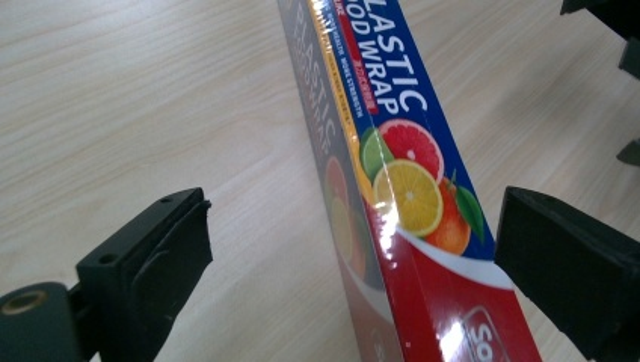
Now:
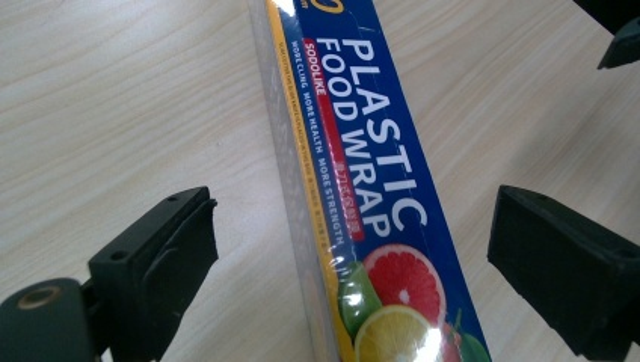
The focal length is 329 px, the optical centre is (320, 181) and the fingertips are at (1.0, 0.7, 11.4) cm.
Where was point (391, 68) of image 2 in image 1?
[396, 2]
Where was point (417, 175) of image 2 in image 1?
[418, 77]
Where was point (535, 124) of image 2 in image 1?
[517, 74]
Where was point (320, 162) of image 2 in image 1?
[342, 61]
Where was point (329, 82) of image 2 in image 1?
[347, 6]
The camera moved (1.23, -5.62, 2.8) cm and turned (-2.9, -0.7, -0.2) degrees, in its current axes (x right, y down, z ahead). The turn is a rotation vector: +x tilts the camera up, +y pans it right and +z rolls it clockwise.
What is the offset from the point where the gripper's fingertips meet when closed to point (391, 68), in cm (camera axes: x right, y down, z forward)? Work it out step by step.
Same point in image 1: (396, 2)
Lens distortion: small
Corrected for the turn = (396, 2) rotated by (2.9, 0.7, 0.2) degrees = (403, -21)
Disparity in y = -21 - 68 = -89 px
Pixels from centre = -21 - 181 = -202 px
Depth = (focal length * move down - pixels from centre * move ahead) / disparity = (329 * (-5.62) - (-202) * 2.8) / (-89) = (-1848.98 - (-565.6)) / (-89) = -1283.38 / (-89) = 14.4 cm
Right of the camera = (x - centre x) * depth / focal length = (391 - 320) * 14.4 / 329 = 3.1 cm
Down from the camera = (y - centre y) * depth / focal length = (68 - 181) * 14.4 / 329 = -4.9 cm
From the fingertips = (right, down, depth) - fingertips = (3.1, -4.9, 14.4) - (1.0, 0.7, 11.4) = (2.1, -5.6, 3.0) cm
Between the fingers? no
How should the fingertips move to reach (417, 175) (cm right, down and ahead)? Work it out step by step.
Same point in image 1: (418, 77)
Lens distortion: small
Corrected for the turn = (418, 77) rotated by (2.9, 0.7, 0.2) degrees = (425, 58)
Disparity in y = 58 - 175 = -117 px
Pixels from centre = 58 - 181 = -123 px
Depth = (focal length * move down - pixels from centre * move ahead) / disparity = (329 * (-5.62) - (-123) * 2.8) / (-117) = (-1848.98 - (-344.4)) / (-117) = -1504.58 / (-117) = 12.9 cm
Right of the camera = (x - centre x) * depth / focal length = (417 - 320) * 12.9 / 329 = 3.8 cm
Down from the camera = (y - centre y) * depth / focal length = (175 - 181) * 12.9 / 329 = -0.2 cm
From the fingertips = (right, down, depth) - fingertips = (3.8, -0.2, 12.9) - (1.0, 0.7, 11.4) = (2.8, -0.9, 1.5) cm
Between the fingers? no
